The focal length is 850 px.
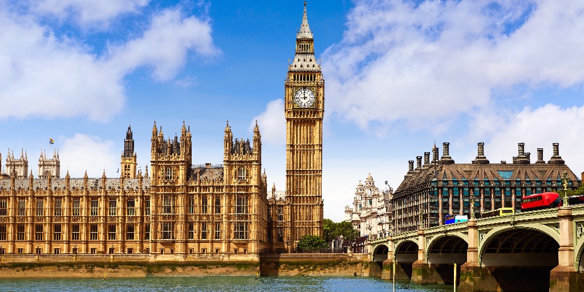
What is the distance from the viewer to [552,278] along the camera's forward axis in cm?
6744

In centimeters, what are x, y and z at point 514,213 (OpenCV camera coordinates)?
(2074, 629, 7950)

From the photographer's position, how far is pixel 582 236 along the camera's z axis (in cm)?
6550

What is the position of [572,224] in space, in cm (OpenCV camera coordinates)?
(2194, 617, 6669)

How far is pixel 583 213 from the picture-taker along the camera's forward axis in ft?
211

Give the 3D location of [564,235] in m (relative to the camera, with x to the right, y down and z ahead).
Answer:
(21.48, 7.02, 67.19)

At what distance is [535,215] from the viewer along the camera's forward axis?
7288cm

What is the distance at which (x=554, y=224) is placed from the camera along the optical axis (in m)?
70.4

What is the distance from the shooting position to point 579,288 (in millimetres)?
65812

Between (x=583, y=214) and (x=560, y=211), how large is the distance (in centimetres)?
288

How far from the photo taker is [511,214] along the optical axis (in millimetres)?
79750

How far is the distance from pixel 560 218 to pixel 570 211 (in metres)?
1.09

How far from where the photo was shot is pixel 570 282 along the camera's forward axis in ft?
216

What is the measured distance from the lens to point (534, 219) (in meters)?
72.9
